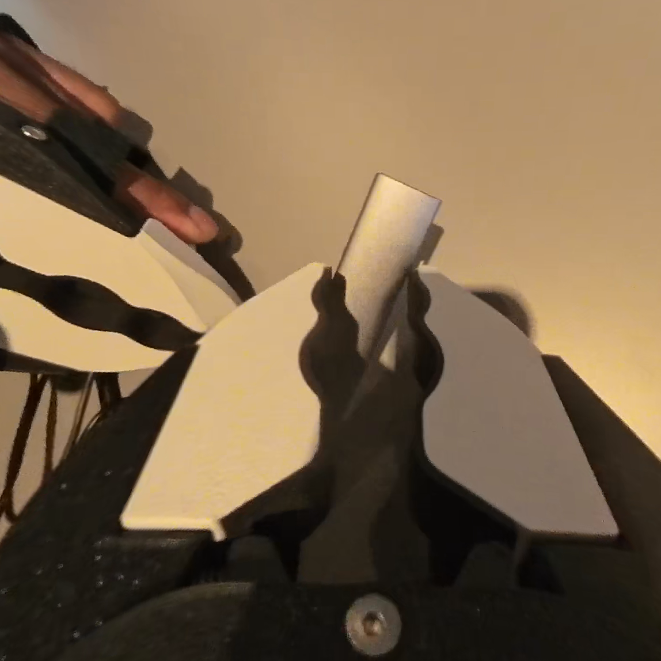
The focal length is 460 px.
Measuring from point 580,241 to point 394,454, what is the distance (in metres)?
0.100

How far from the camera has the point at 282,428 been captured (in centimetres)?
7.7

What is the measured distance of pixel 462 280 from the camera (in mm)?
168

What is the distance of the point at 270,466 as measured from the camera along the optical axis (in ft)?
0.235

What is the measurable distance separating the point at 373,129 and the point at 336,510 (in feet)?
0.500

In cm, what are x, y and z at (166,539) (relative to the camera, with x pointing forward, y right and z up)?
(6.4, -2.1, -2.7)

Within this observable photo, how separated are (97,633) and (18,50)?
0.693ft

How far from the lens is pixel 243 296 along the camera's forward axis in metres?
0.204

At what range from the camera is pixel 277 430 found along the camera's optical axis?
0.252 ft

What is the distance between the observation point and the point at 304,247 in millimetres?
195

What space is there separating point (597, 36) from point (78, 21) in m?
0.281

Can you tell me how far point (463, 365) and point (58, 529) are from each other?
0.219ft

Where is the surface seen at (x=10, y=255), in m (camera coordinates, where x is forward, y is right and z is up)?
(0.148, -0.096, 0.023)

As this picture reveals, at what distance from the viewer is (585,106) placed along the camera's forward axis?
158 mm

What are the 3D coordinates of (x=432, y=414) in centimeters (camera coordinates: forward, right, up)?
(7.8, 1.8, -1.4)

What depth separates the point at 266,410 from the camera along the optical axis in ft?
0.263

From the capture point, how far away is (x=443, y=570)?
15.7 cm
